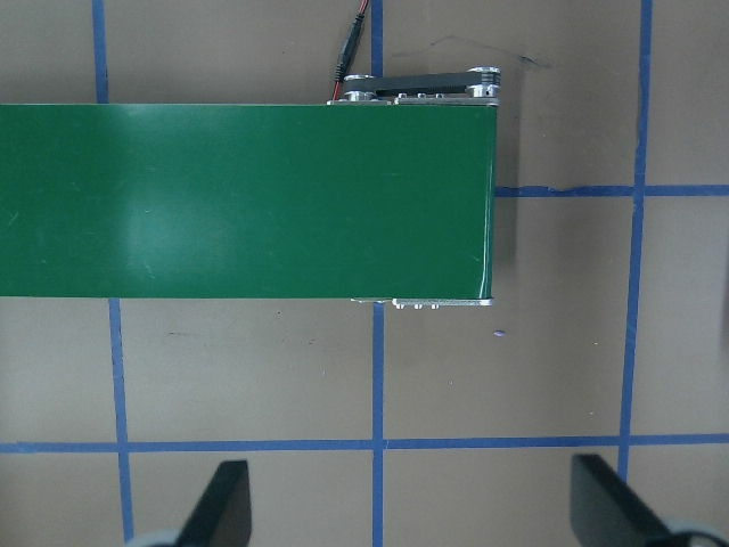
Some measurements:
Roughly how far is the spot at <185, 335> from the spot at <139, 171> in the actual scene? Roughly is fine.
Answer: about 16cm
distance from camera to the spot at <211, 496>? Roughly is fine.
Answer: about 12cm
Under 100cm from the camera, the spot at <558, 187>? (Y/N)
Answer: Y
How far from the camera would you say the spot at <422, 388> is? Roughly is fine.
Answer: about 50cm
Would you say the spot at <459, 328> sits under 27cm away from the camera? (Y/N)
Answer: N
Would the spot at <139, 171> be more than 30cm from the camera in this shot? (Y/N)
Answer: Y
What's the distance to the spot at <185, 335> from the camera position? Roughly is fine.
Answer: about 49cm
